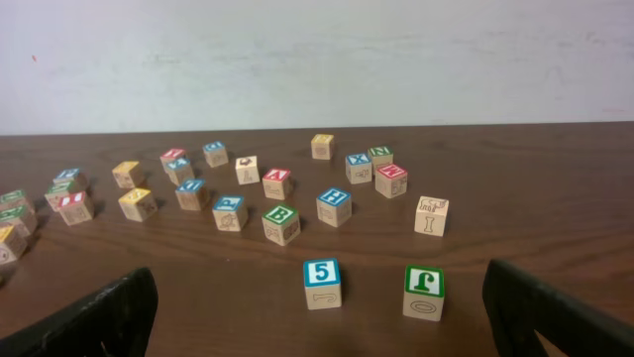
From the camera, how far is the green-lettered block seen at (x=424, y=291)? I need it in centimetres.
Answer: about 25.2 cm
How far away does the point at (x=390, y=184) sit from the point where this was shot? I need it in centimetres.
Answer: about 40.0 cm
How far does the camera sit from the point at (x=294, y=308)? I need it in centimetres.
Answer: about 28.5 cm
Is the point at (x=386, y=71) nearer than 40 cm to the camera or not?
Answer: no
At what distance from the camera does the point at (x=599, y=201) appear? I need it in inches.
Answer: about 14.6 in
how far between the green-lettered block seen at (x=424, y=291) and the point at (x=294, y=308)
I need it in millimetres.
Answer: about 112 mm
